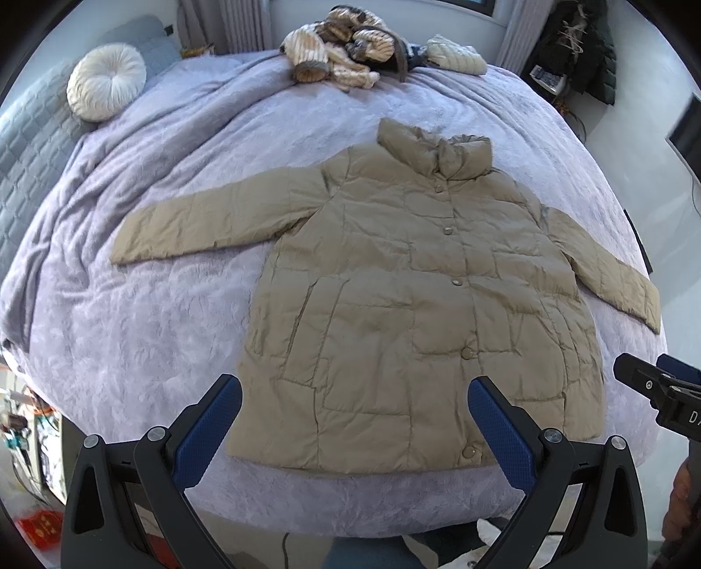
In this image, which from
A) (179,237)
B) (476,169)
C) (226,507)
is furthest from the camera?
(476,169)

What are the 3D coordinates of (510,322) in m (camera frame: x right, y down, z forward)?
(0.218, 0.034, 0.335)

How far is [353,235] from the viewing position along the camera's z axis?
1.287ft

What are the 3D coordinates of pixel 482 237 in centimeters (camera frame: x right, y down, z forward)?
(21.6, -10.2, 41.5)

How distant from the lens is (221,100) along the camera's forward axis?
532mm

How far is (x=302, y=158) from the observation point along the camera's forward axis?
51.0 centimetres

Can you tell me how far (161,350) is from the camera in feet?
1.07

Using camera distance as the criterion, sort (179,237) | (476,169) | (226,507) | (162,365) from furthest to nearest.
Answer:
1. (476,169)
2. (179,237)
3. (162,365)
4. (226,507)

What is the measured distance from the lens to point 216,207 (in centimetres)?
42.4

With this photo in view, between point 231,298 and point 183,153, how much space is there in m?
0.47

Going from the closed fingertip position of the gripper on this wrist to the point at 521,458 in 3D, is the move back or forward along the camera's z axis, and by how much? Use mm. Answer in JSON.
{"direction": "back", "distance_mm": 68}

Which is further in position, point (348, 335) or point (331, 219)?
point (331, 219)

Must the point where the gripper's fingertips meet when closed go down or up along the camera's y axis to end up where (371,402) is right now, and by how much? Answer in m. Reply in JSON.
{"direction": "down", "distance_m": 0.078}

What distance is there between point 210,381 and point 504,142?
88.6 cm

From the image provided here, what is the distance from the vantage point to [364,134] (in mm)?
553

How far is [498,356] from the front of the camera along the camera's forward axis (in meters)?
0.31

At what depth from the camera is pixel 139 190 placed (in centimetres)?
45.9

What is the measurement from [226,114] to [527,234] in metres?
0.78

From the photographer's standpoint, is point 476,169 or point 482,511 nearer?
point 482,511

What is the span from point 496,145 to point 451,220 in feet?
1.26

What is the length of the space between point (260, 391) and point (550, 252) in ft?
1.70

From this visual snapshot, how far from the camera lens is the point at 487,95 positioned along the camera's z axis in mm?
734

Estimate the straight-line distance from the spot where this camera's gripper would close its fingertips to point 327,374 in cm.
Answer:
17.2

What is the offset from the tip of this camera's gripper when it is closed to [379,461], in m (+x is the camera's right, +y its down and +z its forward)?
(0.027, 0.140, 0.122)

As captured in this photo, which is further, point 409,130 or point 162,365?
point 409,130

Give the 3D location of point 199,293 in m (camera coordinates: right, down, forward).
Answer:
(-0.239, -0.007, 0.369)

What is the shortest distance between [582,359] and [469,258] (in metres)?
0.26
